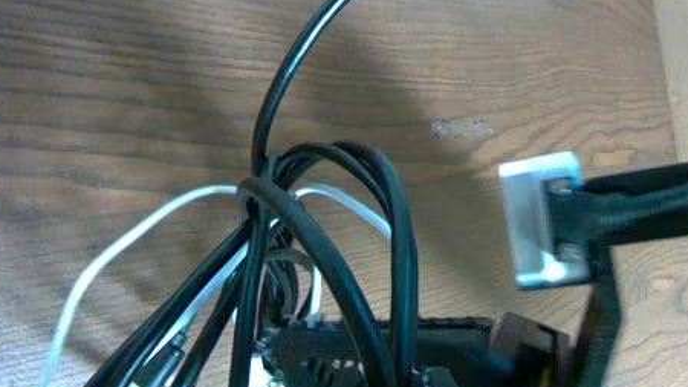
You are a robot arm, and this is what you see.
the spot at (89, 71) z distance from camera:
27.8 cm
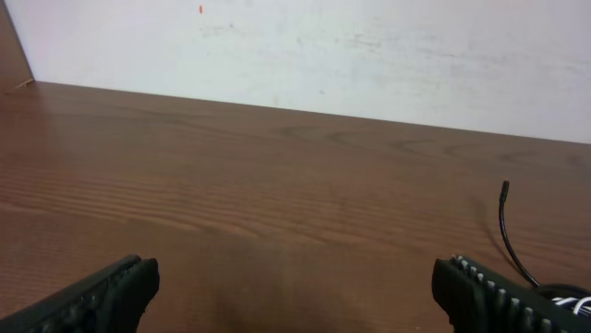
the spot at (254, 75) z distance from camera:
57.9 cm
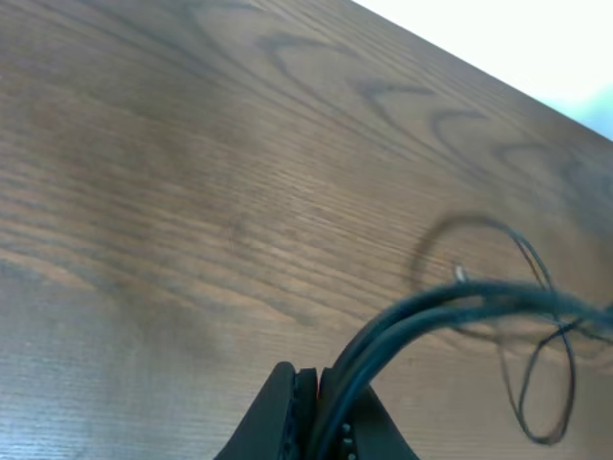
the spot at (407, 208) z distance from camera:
45.9 cm
